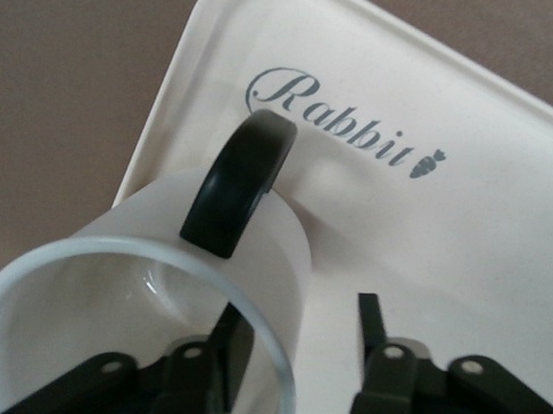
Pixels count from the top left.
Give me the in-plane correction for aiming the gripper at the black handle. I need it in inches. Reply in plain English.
The planar move that aligns the end effector with the black handle is 0.6 inches to the left and 2.4 inches up.
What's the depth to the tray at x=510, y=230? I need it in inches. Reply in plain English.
The photo places the tray at a depth of 7.6 inches.
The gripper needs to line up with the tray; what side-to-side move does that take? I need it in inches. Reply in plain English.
The sideways correction needed to align the end effector with the tray is 3.5 inches to the right.
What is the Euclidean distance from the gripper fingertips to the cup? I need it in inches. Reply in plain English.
Right now, the cup is 3.4 inches from the gripper tips.
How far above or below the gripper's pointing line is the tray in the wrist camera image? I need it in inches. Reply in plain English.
Looking through the wrist camera, the vertical separation between the gripper's forward line and the tray is 1.2 inches up.
